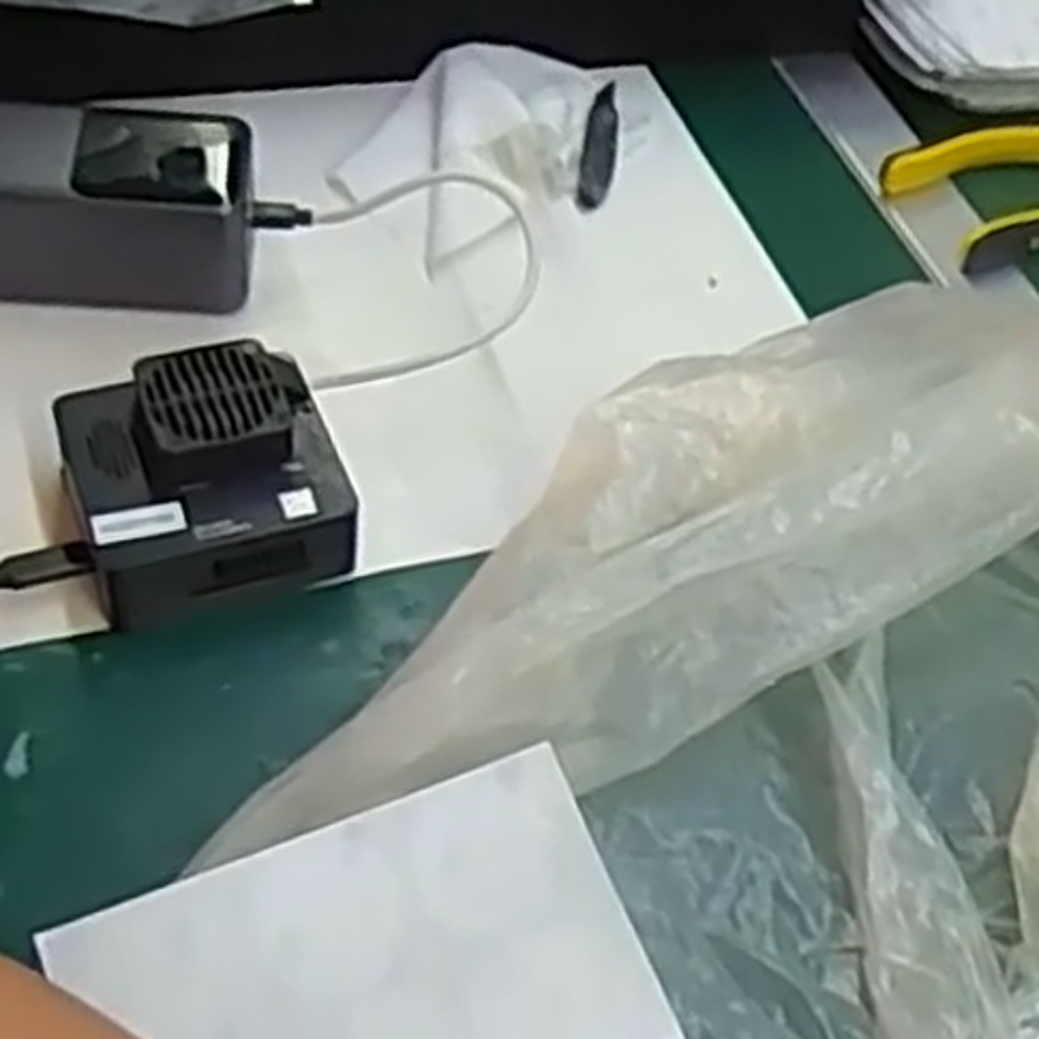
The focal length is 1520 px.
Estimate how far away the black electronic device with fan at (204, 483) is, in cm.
46.5
